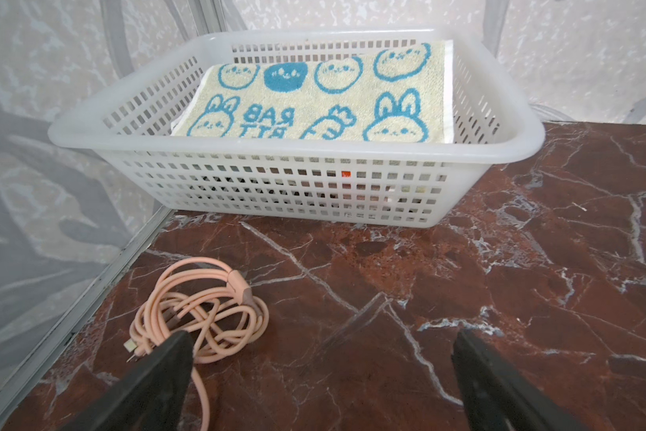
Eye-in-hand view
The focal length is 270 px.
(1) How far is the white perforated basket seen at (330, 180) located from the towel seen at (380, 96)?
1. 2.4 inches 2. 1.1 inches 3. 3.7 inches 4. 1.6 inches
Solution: 3
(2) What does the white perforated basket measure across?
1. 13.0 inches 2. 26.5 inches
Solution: 1
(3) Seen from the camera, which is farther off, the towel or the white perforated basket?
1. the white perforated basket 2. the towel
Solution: 2
